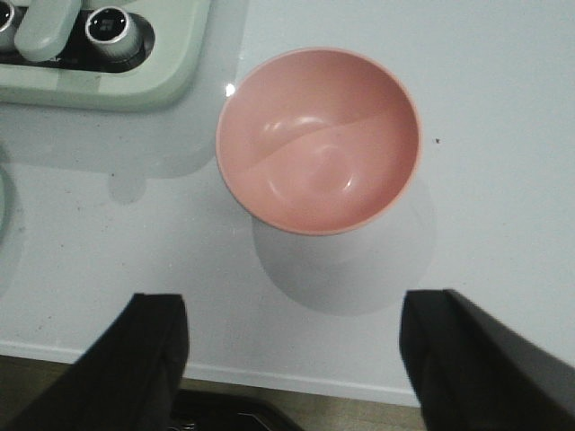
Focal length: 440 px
<question>From where this photo was taken, how far away is the salmon-pink bowl near (320,140)?</question>
<answer>about 33.8 centimeters</answer>
<question>What's the range from the camera to the surface at (18,56)?</question>
<answer>about 32.3 centimeters</answer>
<question>When you look at this photo, can you tell me which of the two, the surface at (402,171) or the surface at (485,157), is positioned farther away from the camera that took it?</question>
<answer>the surface at (485,157)</answer>
<question>How much distance separates the camera from the surface at (348,162)?</question>
<answer>about 33.0 centimeters</answer>
<question>Is the surface at (223,173) out past 40 centimeters from the camera?</question>
<answer>no</answer>
<question>The surface at (111,267) — depth?</question>
<answer>about 33.6 centimeters</answer>
<question>If you stretched a string from the surface at (18,56) straight to the salmon-pink bowl near (320,140), how long would it be?</question>
<answer>about 22.8 centimeters</answer>
<question>How far away does the surface at (442,260) sit from the point where this was shot?</question>
<answer>about 31.9 centimeters</answer>
